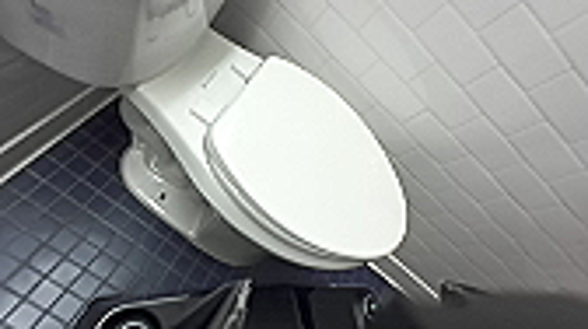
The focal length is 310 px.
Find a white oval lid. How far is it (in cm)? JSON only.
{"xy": [292, 145], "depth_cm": 56.1}
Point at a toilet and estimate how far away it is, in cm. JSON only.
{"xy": [257, 166], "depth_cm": 50.2}
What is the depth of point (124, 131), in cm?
90.1
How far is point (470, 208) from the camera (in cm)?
82.2
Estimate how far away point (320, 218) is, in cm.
53.0
